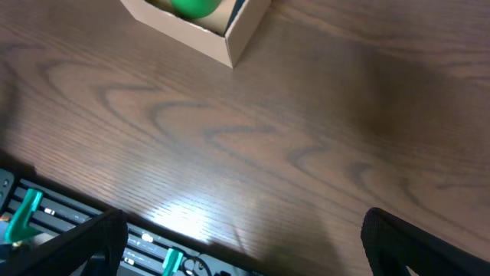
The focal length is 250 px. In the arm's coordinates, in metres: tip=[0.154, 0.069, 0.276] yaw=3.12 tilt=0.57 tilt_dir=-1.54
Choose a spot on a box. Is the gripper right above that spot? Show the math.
Box: pixel (223, 47)
Spot straight below the gripper: (249, 186)
Gap right in the picture ≈ -0.035 m
Gap up in the picture ≈ 0.193 m
Picture right, in the arm's axes = (cos(yaw), sin(yaw)) = (cos(3.12), sin(3.12)) = (-1.000, 0.022)
Picture up, in the arm's axes = (-sin(yaw), cos(yaw)) = (-0.022, -1.000)
Move = gap right · picture right + gap up · picture up = -0.035 · (-1.000, 0.022) + 0.193 · (-0.022, -1.000) = (0.031, -0.194) m
Target = tip + move = (0.154, 0.069) + (0.031, -0.194) = (0.185, -0.125) m
Length of the move = √(0.031² + (-0.194)²) = 0.196 m
Lined up (within 0.02 m)? 0.196 ≥ 0.02, so no
